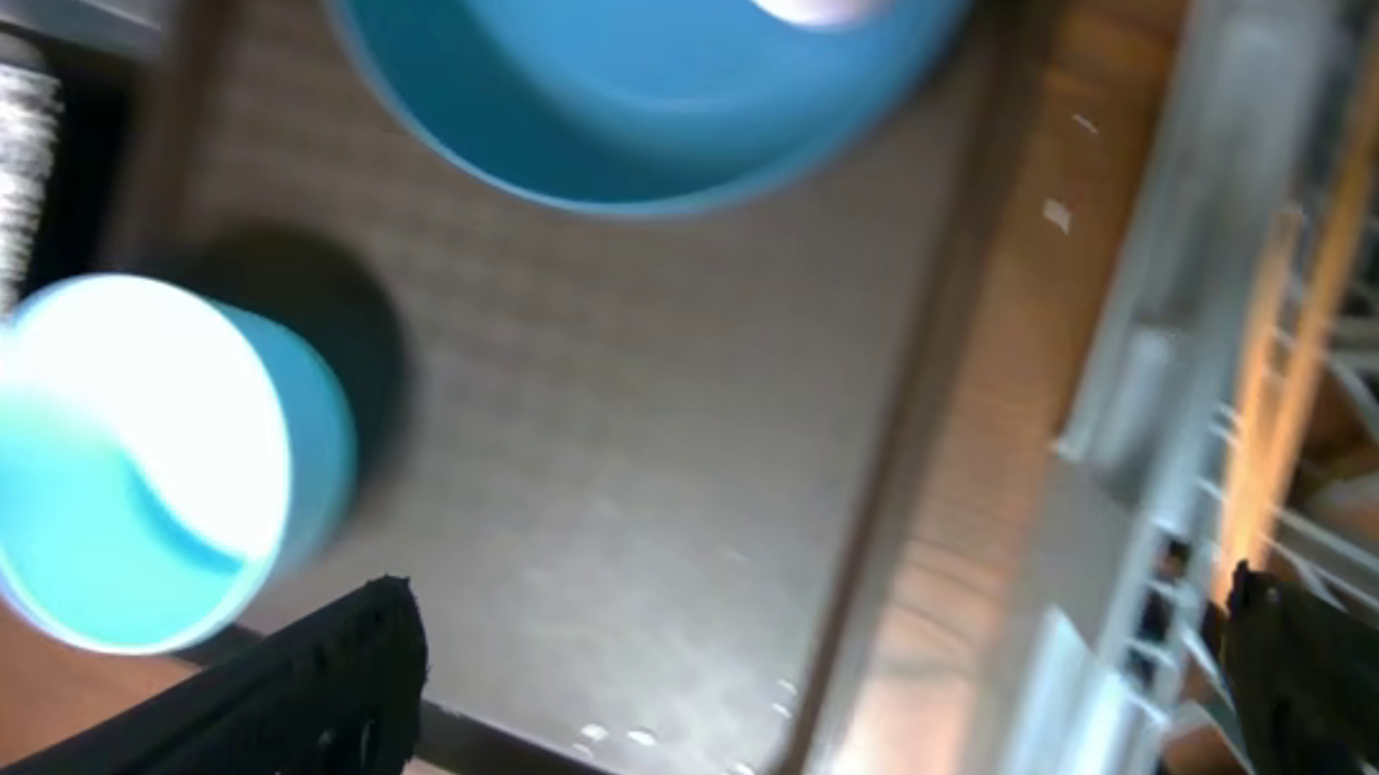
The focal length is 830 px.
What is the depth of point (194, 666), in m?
0.304
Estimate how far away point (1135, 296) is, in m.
0.212
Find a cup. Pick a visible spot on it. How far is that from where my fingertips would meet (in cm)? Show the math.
Where the fingertips would meet: at (803, 646), depth: about 9.5 cm
Cup: at (177, 424), depth: about 30.5 cm
Forward = object depth - fingertip depth = 30.5 - 9.5 = 21.0 cm
Right of the fingertips: about -23.4 cm
Down from the fingertips: about -0.4 cm
Distance = sqrt(forward^2 + right^2 + down^2) = sqrt(21.0^2 + (-23.4)^2 + (-0.4)^2) = 31.4 cm
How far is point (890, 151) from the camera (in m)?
0.267
